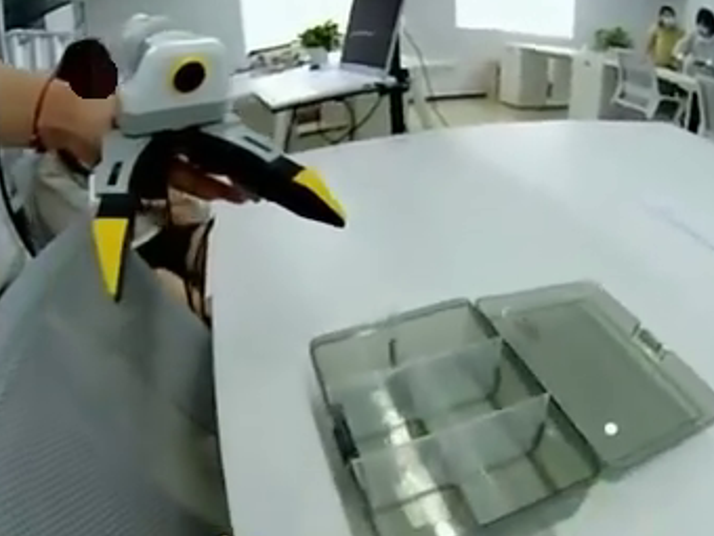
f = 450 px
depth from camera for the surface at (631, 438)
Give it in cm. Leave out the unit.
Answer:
20.5
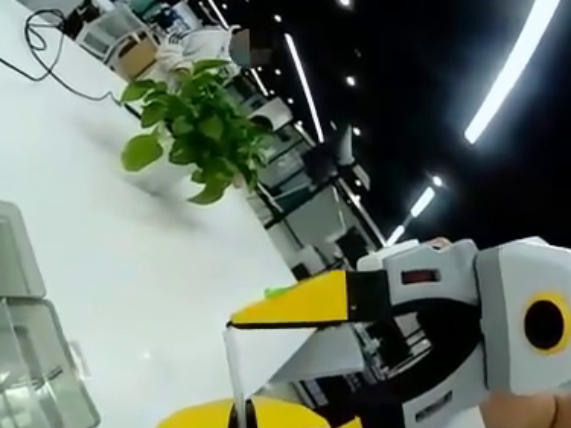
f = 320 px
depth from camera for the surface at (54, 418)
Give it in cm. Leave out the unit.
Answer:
16.4
